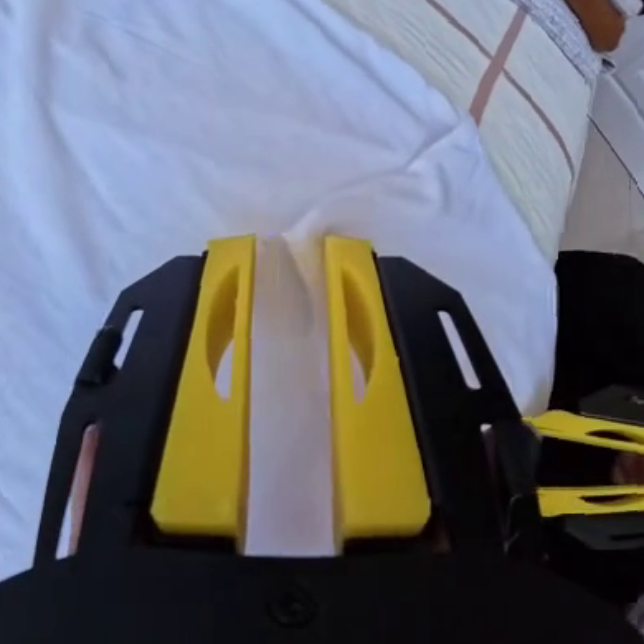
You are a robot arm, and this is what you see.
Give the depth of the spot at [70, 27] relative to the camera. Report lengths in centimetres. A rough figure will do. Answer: 20 cm from the camera.
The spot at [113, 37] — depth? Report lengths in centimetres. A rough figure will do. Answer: 21 cm.
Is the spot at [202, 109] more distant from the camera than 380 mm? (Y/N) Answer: N
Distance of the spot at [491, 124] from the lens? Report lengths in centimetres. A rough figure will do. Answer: Depth: 37 cm.
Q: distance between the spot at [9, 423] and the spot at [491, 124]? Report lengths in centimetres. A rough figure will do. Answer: Close to 40 cm.
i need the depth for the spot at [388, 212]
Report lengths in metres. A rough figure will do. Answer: Estimated at 0.27 m.
